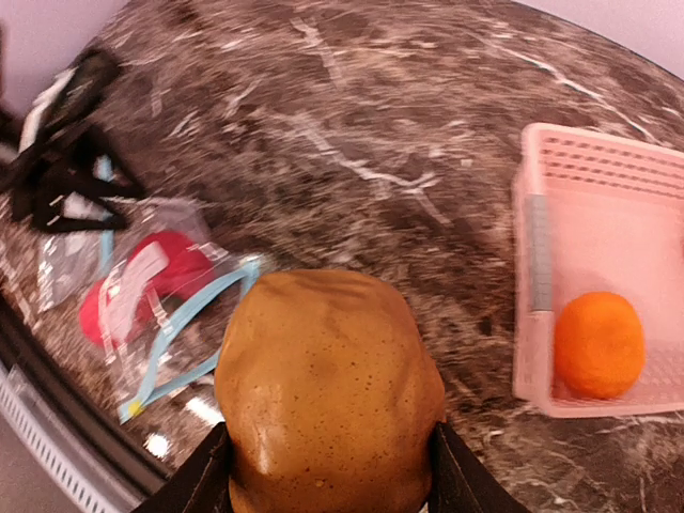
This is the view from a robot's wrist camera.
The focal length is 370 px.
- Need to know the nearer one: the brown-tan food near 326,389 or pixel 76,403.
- The brown-tan food near 326,389.
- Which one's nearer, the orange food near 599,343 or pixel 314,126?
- The orange food near 599,343.
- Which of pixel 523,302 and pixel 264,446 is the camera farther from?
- Pixel 523,302.
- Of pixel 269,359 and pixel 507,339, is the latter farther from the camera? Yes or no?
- Yes.
